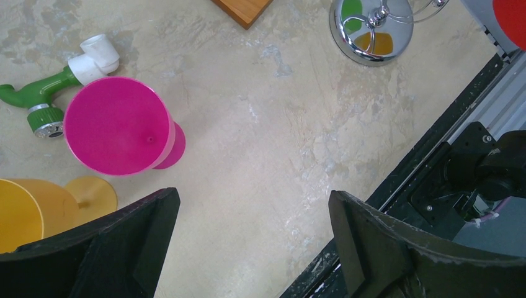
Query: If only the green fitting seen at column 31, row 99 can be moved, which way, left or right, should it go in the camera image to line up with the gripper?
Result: right
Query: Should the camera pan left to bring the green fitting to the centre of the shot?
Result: yes
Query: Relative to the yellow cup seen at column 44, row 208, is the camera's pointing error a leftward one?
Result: no
